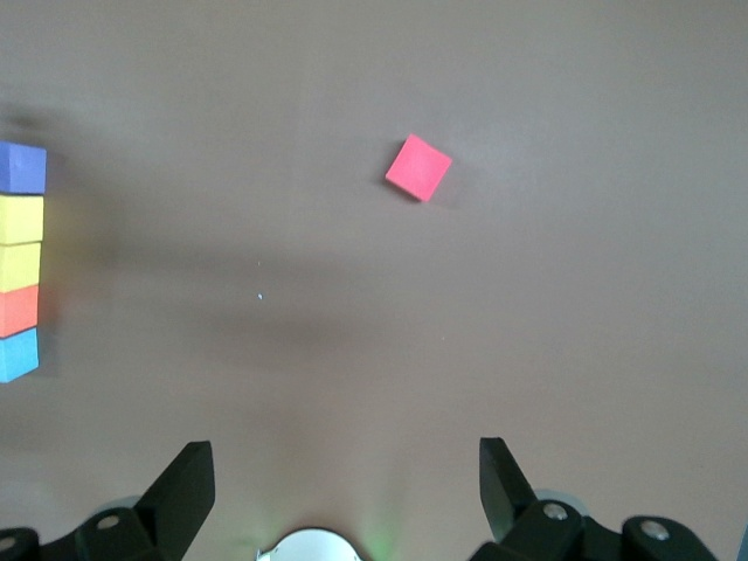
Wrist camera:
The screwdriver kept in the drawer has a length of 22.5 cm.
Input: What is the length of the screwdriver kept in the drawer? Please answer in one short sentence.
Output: The screwdriver is 22.5 cm long.
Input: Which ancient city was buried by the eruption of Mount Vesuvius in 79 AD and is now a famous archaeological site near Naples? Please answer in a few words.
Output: The city of Pompeii
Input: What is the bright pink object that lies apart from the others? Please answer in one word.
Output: Block
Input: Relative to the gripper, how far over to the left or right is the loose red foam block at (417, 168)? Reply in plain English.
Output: 65 mm right to line up with the loose red foam block at (417, 168).
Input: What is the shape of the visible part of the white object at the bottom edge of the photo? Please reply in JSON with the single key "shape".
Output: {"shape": "semicircle"}
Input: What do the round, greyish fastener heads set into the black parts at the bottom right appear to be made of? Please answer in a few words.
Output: Silver-coloured metal
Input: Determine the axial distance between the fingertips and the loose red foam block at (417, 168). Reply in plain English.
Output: Around 411 mm forward.
